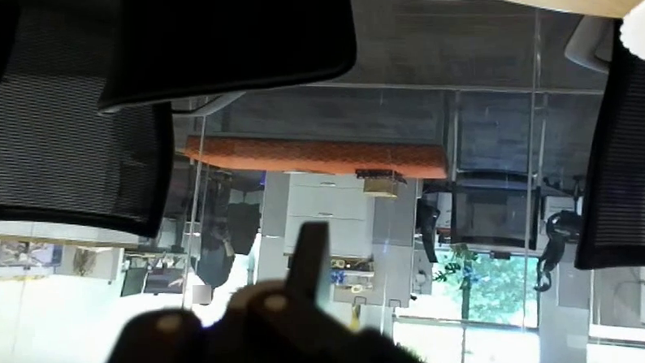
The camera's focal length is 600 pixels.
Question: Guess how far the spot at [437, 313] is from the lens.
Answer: About 190.5 in

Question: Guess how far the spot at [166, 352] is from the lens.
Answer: About 4.1 in

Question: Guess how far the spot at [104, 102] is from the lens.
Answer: About 27.1 in

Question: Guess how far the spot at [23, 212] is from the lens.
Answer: About 55.0 in

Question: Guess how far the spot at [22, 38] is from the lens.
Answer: About 52.2 in

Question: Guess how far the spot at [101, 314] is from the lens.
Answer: About 181.9 in

